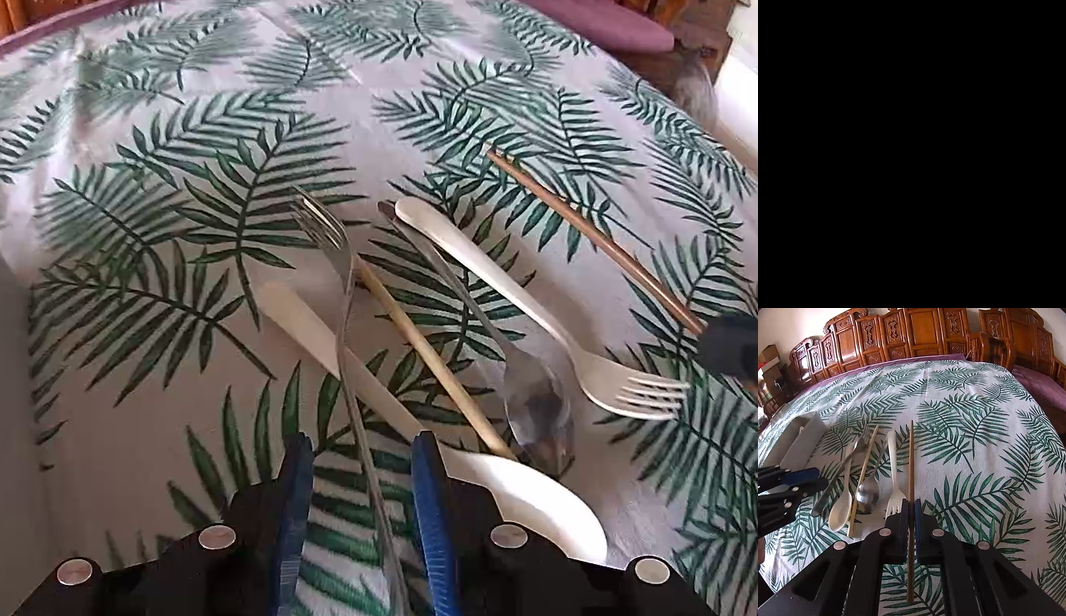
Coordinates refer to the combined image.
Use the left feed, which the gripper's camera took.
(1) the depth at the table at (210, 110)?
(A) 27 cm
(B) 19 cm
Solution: (A) 27 cm
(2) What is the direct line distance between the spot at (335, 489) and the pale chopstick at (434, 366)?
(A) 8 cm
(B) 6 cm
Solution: (B) 6 cm
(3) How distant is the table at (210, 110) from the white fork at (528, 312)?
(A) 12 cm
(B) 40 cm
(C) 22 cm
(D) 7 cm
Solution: (C) 22 cm
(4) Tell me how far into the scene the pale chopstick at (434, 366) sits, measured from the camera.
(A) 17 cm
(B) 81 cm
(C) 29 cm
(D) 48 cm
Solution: (A) 17 cm
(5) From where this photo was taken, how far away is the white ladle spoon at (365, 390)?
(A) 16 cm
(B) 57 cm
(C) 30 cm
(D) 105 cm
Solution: (A) 16 cm
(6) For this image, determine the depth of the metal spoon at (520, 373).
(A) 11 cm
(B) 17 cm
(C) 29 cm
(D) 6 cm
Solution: (B) 17 cm
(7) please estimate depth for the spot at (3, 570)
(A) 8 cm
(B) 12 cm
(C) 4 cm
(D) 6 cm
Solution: (A) 8 cm
